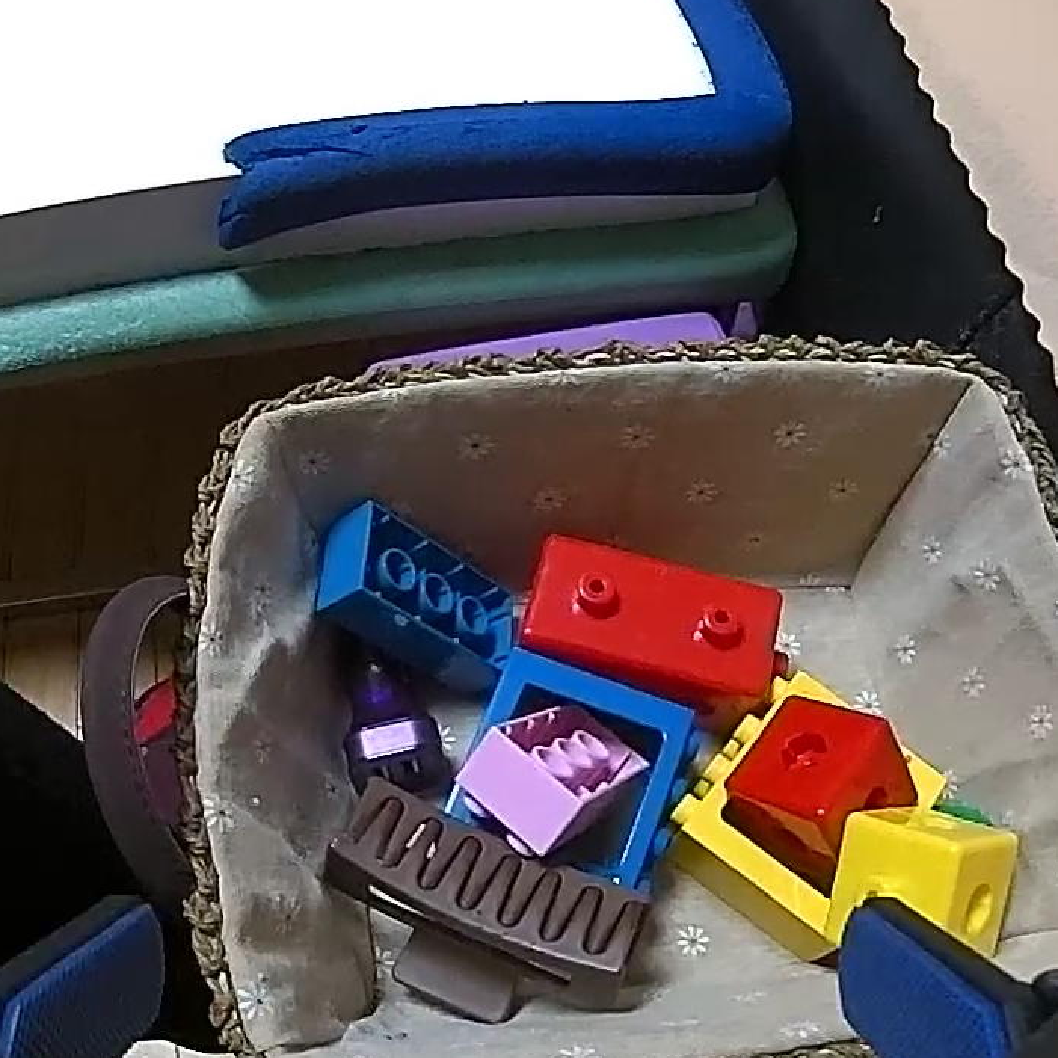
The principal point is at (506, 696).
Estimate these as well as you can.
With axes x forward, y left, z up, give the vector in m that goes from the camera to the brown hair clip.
(0.273, 0.005, -0.061)
